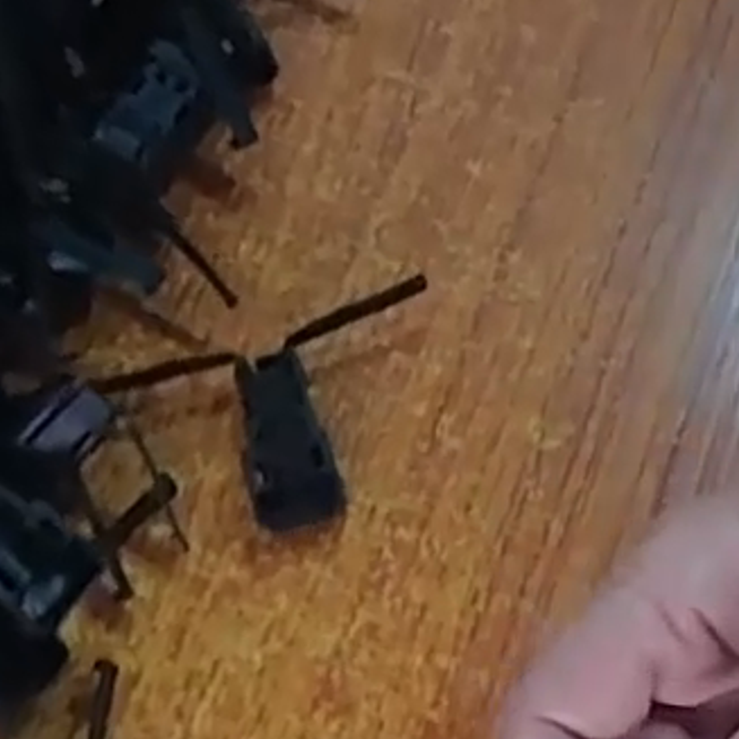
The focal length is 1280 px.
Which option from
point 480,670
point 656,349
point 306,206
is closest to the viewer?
point 480,670

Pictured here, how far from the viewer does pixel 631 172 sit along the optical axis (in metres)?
0.341

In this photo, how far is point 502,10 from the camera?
14.61 inches

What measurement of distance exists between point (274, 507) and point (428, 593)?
41 mm

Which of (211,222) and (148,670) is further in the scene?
(211,222)

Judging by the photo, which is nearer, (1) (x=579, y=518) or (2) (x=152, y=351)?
(1) (x=579, y=518)

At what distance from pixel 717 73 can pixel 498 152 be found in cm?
6.4

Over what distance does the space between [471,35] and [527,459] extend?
0.131 meters

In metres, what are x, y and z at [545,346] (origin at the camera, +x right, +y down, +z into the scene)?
(0.044, -0.006, 0.320)

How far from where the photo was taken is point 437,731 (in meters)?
0.279

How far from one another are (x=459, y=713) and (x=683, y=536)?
0.289ft

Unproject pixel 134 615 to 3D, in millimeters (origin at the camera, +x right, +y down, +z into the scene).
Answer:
(-54, 58, 302)

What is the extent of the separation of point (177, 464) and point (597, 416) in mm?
103

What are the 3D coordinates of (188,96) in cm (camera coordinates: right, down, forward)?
(-4.4, -6.8, 33.7)

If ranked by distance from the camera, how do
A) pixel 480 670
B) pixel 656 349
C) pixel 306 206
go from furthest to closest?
pixel 306 206
pixel 656 349
pixel 480 670

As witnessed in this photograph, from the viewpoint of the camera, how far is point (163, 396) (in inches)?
12.94

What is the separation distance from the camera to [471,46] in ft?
1.204

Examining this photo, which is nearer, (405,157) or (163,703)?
(163,703)

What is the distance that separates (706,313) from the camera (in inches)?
12.56

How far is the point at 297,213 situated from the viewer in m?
0.349

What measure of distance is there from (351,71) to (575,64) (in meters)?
0.062

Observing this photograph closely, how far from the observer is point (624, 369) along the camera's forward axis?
0.314 m

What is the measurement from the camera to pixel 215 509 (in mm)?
313
